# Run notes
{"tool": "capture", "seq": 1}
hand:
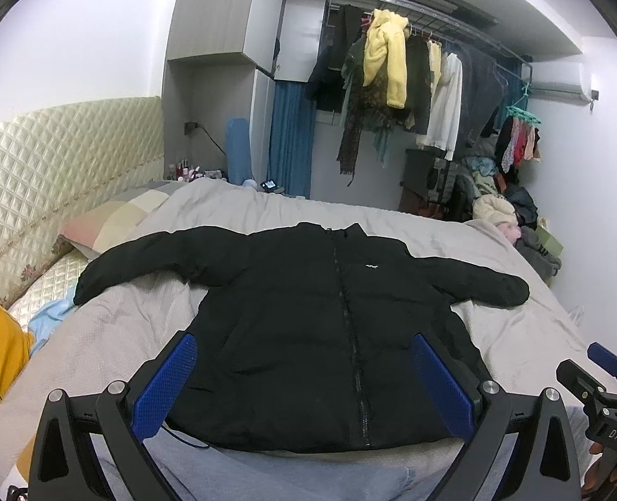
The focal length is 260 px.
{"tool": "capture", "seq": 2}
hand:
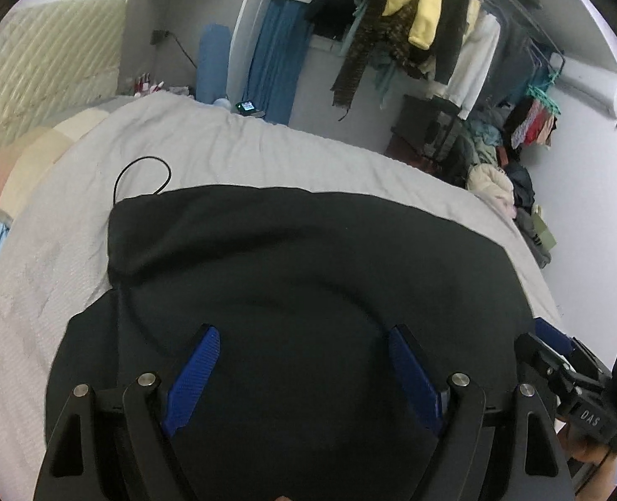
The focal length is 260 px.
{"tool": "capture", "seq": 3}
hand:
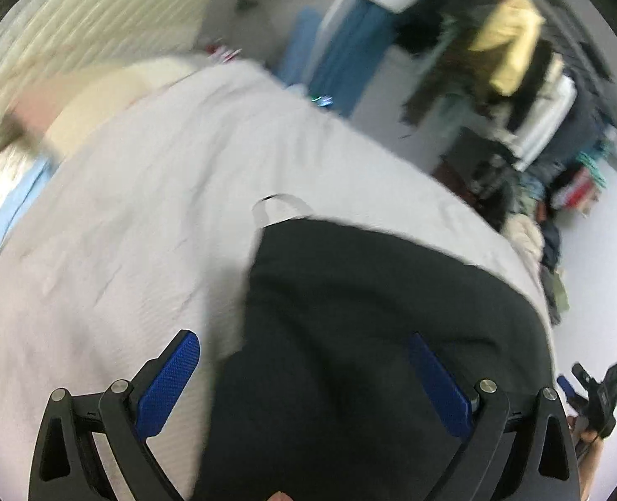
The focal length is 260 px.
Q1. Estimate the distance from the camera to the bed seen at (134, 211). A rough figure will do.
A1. 25 centimetres

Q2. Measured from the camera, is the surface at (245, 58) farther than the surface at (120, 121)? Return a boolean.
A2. true

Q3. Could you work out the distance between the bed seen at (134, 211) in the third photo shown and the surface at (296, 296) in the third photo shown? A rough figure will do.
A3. 22 centimetres

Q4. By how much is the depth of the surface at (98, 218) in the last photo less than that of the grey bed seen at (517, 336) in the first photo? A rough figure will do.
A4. 28 centimetres

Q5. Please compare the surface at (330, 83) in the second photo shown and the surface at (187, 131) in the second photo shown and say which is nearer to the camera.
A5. the surface at (187, 131) in the second photo shown

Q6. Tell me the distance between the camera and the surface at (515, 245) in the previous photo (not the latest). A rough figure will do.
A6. 80 centimetres

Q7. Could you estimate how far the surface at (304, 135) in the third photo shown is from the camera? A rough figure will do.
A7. 60 centimetres

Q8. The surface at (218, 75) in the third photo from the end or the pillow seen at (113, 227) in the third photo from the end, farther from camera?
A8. the surface at (218, 75) in the third photo from the end

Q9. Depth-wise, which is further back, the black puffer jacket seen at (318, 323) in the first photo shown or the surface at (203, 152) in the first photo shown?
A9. the surface at (203, 152) in the first photo shown

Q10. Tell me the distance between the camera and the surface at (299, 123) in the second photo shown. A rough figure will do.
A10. 216 centimetres

